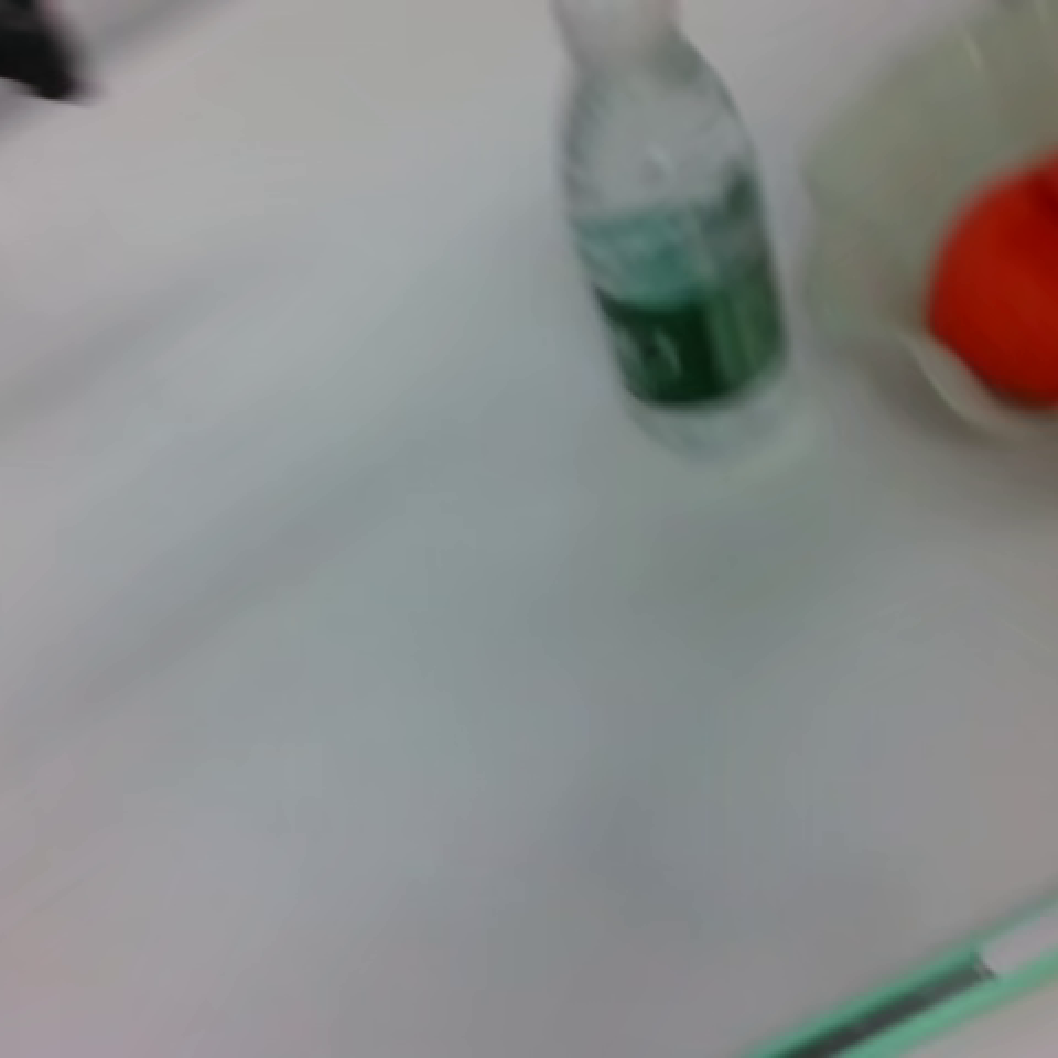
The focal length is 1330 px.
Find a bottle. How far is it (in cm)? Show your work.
Pixel: (666, 210)
Edge pixels: (576, 236), (761, 205)
Size in the image = √((761 − 576)² + (236 − 205)²) = 188 px
Actual size ≈ 5.6 cm
Distance = focal length × actual size / size in the image = 1330 × 5.6 / 188 = 39.6 cm
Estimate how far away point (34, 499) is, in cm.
56.1
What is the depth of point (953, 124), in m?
0.49
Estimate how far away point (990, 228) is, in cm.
42.3
